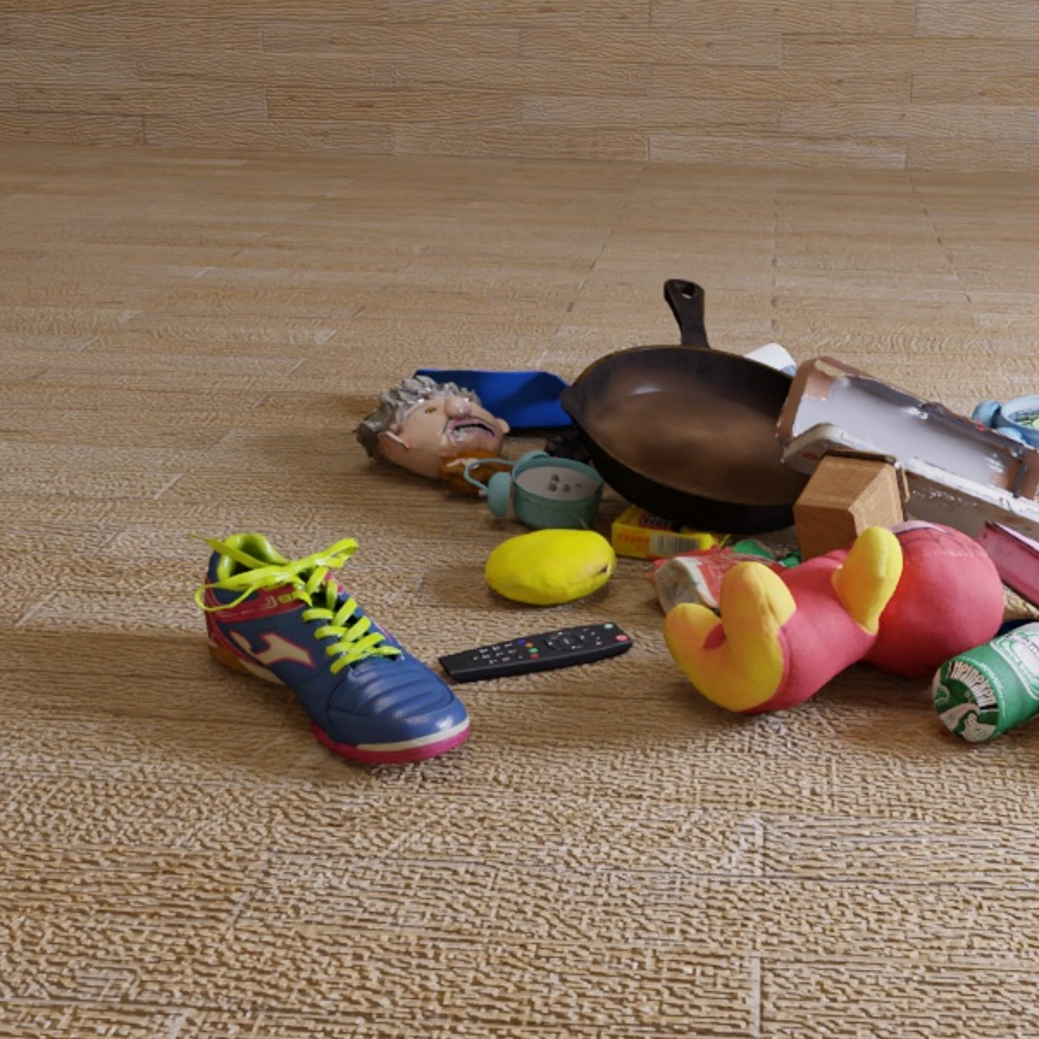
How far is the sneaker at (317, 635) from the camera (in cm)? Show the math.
Opposite edges: (240, 533), (393, 763)
Real size across the line of sight ≈ 16.5 cm
Apparent size = sqrt((393 - 240)^2 + (763 - 533)^2) = 276 px
Focal length ≈ 1580 px
Distance = focal length * real size / apparent size = 1580 * 16.5 / 276 = 94.5 cm
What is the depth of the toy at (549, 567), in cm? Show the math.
Opposite edges: (484, 567), (614, 567)
Real size across the line of sight ≈ 9.3 cm
Apparent size = 614 - 484 = 130 px
Distance = focal length * real size / apparent size = 1580 * 9.3 / 130 = 113.0 cm
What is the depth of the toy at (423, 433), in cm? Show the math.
Opposite edges: (364, 417), (506, 466)
Real size across the line of sight ≈ 12.8 cm
Apparent size = sqrt((506 - 364)^2 + (466 - 417)^2) = 150 px
Distance = focal length * real size / apparent size = 1580 * 12.8 / 150 = 134.8 cm
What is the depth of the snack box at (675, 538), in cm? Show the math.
Opposite edges: (619, 514), (723, 545)
Real size across the line of sight ≈ 8.6 cm
Apparent size = sqrt((723 - 619)^2 + (545 - 514)^2) = 109 px
Distance = focal length * real size / apparent size = 1580 * 8.6 / 109 = 124.7 cm
